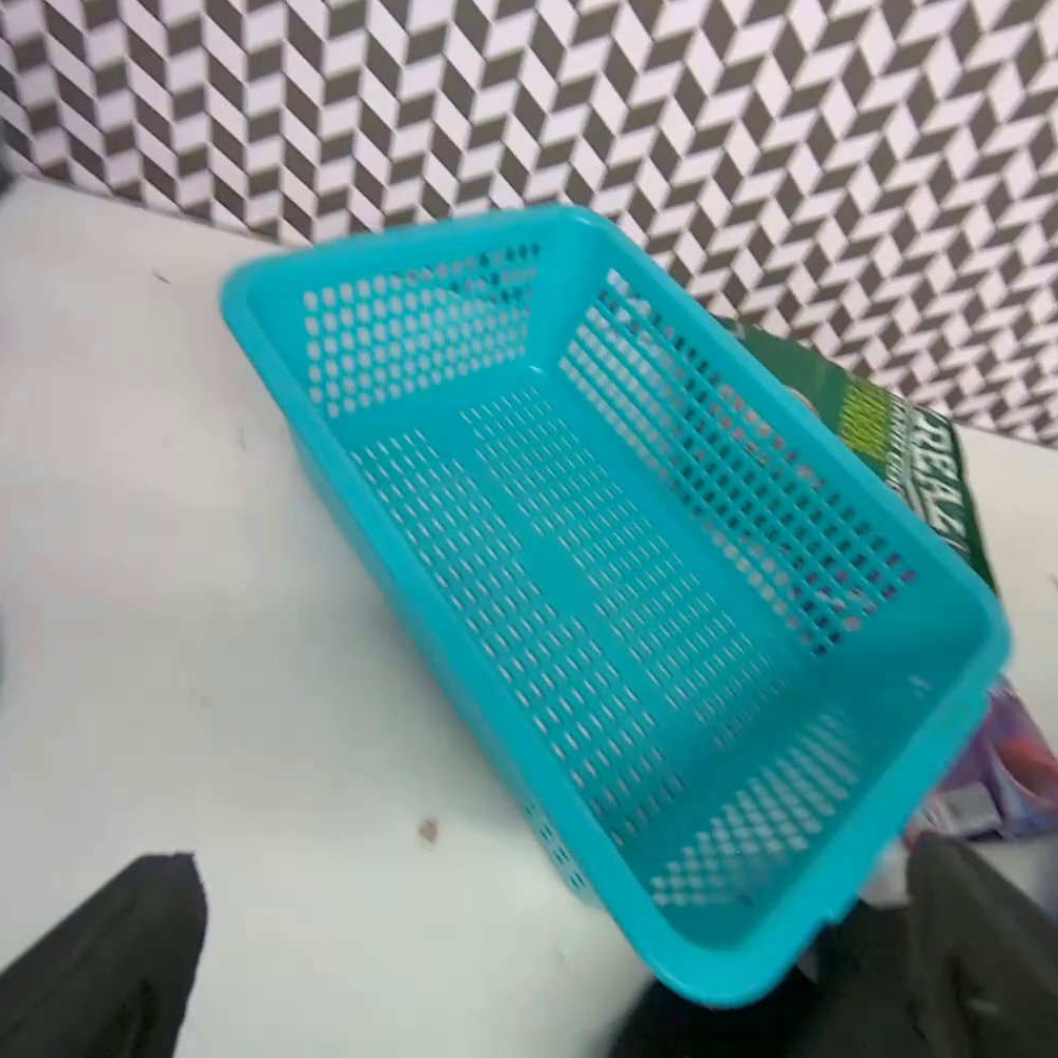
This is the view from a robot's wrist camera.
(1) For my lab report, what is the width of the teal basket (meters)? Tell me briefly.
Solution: 0.365 metres wide.
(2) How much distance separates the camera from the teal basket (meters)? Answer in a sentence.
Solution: I'd say 0.426 metres.
